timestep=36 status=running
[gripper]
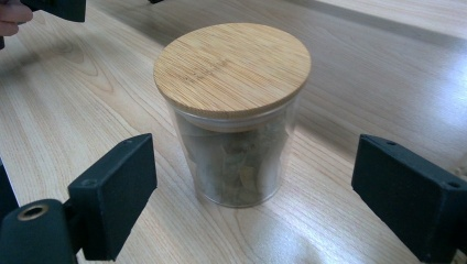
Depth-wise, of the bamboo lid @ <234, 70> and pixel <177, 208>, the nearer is the bamboo lid @ <234, 70>.
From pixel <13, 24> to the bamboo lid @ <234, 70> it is 0.261 metres.
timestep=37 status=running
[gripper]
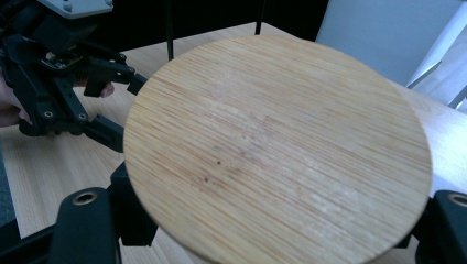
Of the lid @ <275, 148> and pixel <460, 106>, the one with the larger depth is pixel <460, 106>.
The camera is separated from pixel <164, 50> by 0.484 metres.
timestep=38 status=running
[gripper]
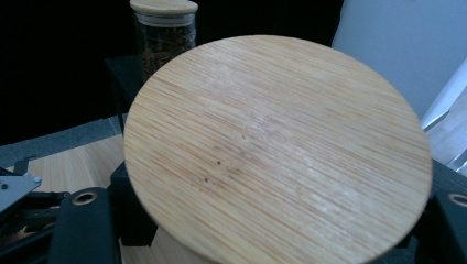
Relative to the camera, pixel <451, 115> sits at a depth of 1.993 metres.
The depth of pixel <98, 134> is 1.417 metres.
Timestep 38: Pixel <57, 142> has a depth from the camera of 1.332 metres.
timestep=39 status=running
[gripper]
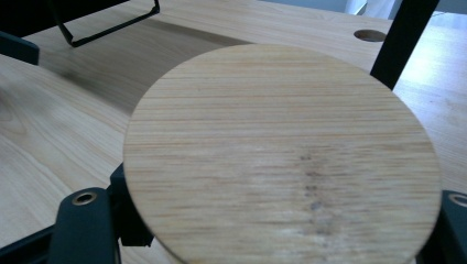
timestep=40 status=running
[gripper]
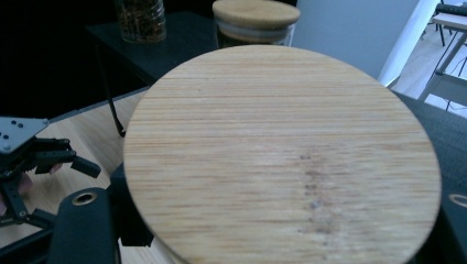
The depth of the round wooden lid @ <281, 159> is 0.066 metres.
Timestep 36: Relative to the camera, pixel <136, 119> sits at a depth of 0.205 metres.
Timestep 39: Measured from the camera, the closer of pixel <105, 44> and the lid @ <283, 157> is the lid @ <283, 157>.
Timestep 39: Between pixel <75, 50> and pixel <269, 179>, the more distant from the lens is pixel <75, 50>.
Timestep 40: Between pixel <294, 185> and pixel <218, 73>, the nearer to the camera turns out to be pixel <294, 185>.
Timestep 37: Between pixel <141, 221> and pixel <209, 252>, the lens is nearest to pixel <209, 252>.
